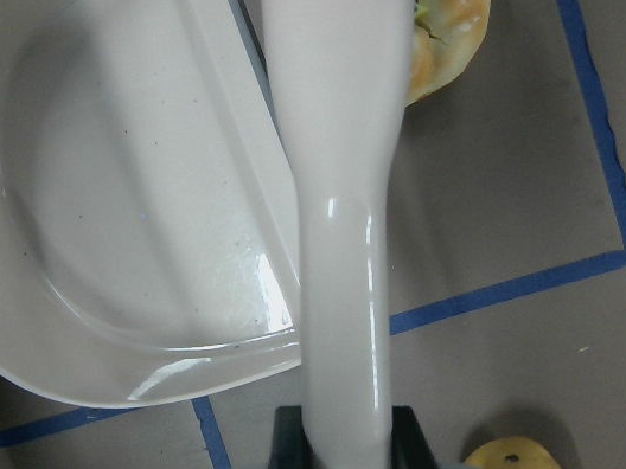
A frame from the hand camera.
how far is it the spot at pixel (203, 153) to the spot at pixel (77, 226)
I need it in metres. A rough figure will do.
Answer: 0.08 m.
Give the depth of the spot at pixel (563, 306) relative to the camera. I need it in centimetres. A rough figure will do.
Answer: 28 cm.
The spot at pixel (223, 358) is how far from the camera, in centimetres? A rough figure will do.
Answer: 29 cm.
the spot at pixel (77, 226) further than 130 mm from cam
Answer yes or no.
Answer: Yes.
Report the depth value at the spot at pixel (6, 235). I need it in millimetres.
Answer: 284 mm.
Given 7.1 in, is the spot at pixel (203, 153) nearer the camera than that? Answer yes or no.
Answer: No.
